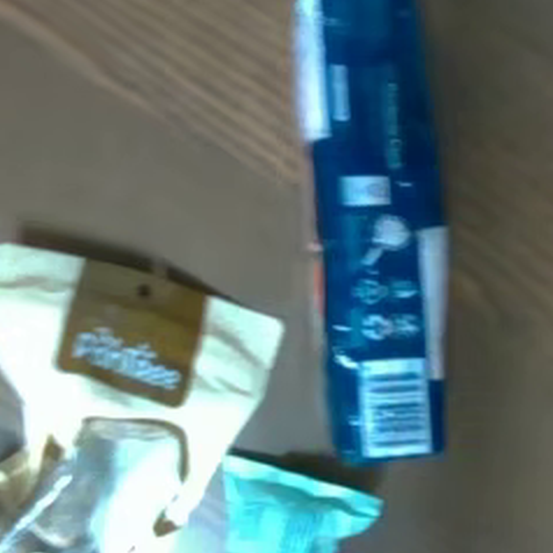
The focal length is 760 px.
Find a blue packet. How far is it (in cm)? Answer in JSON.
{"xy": [356, 19], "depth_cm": 35.5}
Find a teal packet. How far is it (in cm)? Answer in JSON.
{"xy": [291, 514], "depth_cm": 39.2}
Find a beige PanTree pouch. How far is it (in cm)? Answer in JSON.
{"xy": [135, 356], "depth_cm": 37.9}
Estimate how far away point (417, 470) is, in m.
0.436
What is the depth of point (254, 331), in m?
0.422
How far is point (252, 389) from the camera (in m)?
0.418
